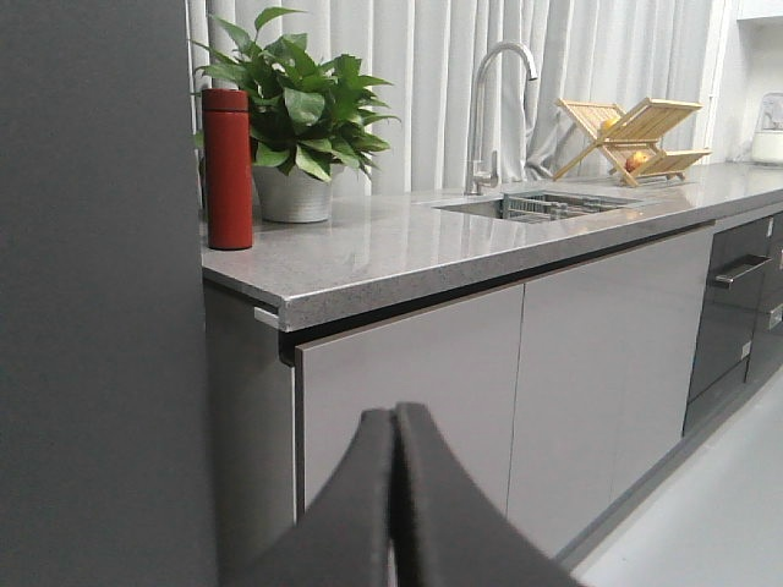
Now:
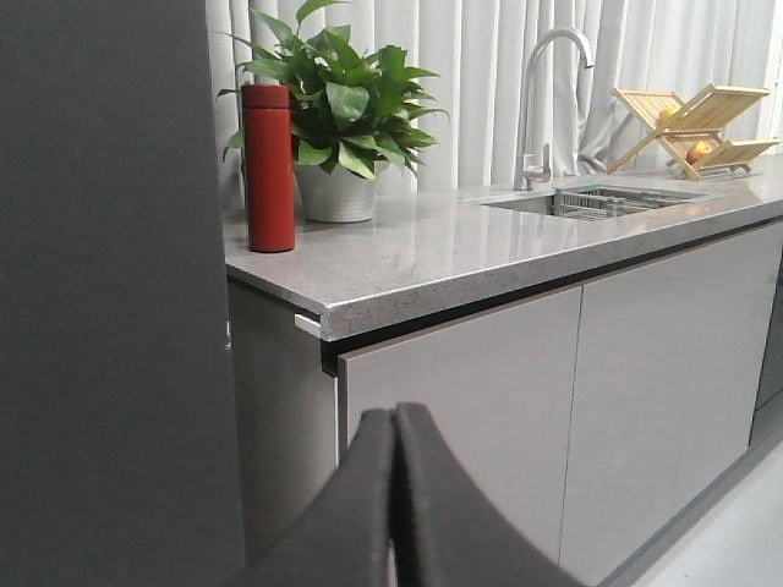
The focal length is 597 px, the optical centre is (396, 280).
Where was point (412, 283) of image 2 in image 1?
[366, 278]
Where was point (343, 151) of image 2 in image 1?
[300, 153]
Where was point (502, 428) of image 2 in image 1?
[450, 416]
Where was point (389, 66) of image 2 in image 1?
[344, 74]
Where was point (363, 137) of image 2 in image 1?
[320, 141]
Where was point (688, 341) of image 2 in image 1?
[624, 337]
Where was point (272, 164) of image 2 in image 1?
[231, 165]
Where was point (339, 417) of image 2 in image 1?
[296, 404]
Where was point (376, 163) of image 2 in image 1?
[331, 166]
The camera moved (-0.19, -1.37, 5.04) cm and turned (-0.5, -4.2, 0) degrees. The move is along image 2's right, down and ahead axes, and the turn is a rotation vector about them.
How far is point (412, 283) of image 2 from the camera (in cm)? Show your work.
Same point in image 1: (366, 278)
Lens distortion: small
Without the rotation = (366, 278) rotated by (0.5, 4.2, 0) degrees = (410, 273)
Shift in y = 273 − 283 = -10 px
Pixels from centre = 273 − 280 = -7 px
Depth = (focal length × move down − pixels from centre × move ahead) / shift = (597 × (-1.37) − (-7) × 5.04) / (-10) = (-817.89 − (-35.28)) / (-10) = -782.61 / (-10) = 78.3 cm
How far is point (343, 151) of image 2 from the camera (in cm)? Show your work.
Same point in image 1: (300, 153)
Lens distortion: small
Without the rotation = (300, 153) rotated by (0.5, 4.2, 0) degrees = (344, 149)
Shift in y = 149 − 151 = -2 px, too small to triangulate
Depth by eye ≈ 107.6 cm
